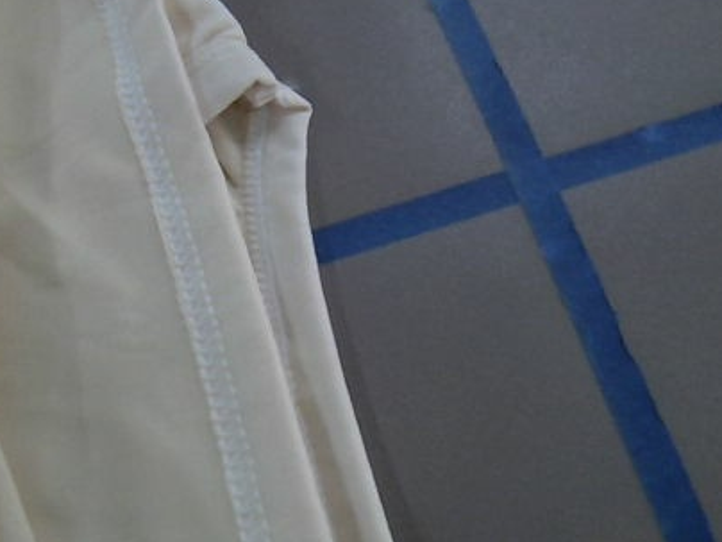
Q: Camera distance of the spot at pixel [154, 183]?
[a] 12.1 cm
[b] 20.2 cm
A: [b] 20.2 cm
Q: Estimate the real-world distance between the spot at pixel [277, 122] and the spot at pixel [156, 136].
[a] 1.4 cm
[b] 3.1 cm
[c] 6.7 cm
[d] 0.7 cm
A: [b] 3.1 cm
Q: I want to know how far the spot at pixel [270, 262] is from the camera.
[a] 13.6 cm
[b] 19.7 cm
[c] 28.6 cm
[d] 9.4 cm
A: [b] 19.7 cm
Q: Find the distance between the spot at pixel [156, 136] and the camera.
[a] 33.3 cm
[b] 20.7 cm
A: [b] 20.7 cm
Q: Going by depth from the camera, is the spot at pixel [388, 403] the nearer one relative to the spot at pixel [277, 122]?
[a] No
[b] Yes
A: [b] Yes
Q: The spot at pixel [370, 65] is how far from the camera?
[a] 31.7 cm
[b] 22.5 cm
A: [b] 22.5 cm
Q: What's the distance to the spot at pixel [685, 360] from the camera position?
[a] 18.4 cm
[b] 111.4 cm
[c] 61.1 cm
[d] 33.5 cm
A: [a] 18.4 cm
